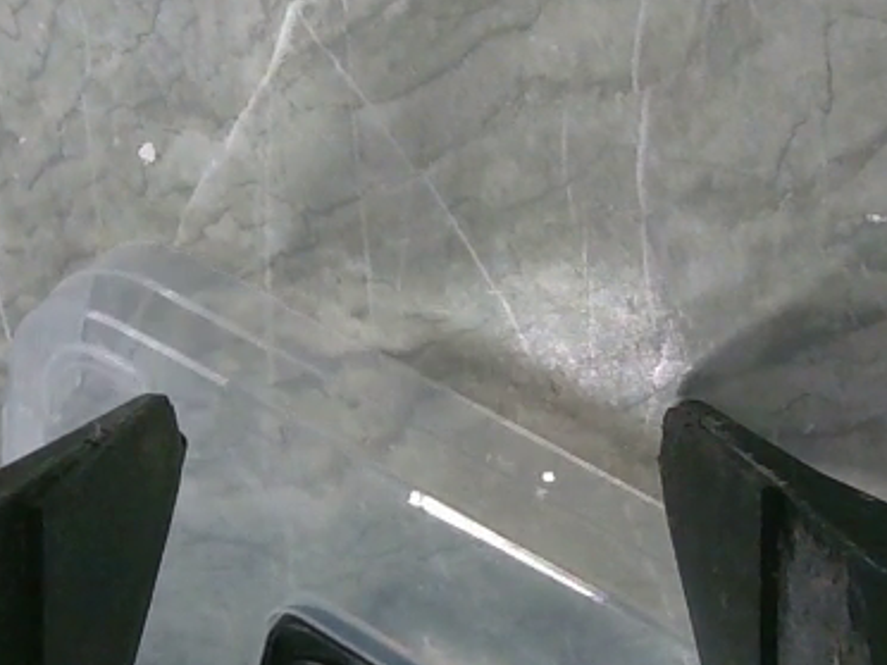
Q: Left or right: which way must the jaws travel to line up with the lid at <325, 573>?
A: left
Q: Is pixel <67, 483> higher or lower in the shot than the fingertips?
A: lower
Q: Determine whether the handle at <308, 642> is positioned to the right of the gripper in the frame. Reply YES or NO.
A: NO
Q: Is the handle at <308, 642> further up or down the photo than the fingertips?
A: down
